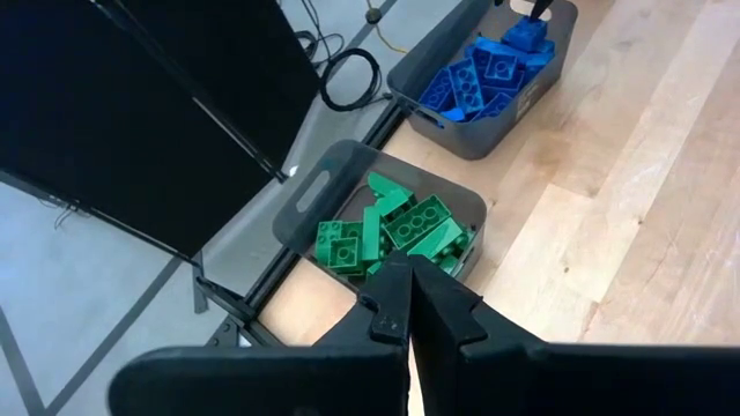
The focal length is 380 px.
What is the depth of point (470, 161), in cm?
45.5
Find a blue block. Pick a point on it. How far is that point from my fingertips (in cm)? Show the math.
Where the fingertips would meet: at (407, 277), depth ≈ 11.0 cm
Blue block: at (525, 35), depth ≈ 44.5 cm
Ahead = object depth − fingertip depth = 44.5 − 11.0 = 33.5 cm
Right of the fingertips ≈ 17.2 cm
Down from the fingertips ≈ -23.0 cm
Straight-line distance = √(ahead² + right² + down²) = √(33.5² + 17.2² + (-23.0)²) = 44.1 cm
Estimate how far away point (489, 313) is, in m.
0.070
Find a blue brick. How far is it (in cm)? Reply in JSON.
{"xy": [437, 97], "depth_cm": 47.8}
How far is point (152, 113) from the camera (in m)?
1.199
